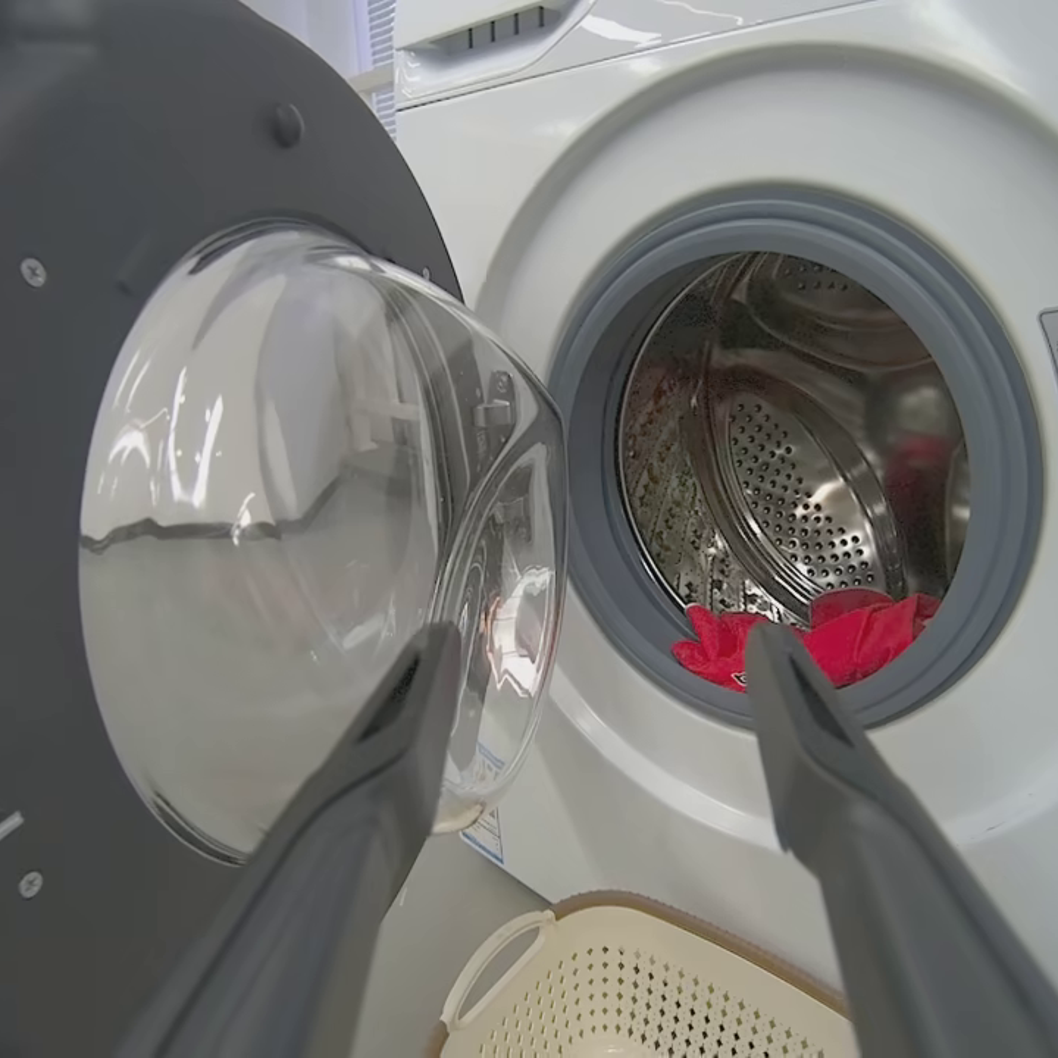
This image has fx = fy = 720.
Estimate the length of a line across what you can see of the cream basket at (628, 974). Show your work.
Actual span ≈ 24.2 cm
Edge pixels: (462, 974), (805, 974)
Apparent span = 805 - 462 = 343 px
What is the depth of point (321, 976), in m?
0.06
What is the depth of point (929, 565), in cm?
72.4
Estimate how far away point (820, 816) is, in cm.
8.1
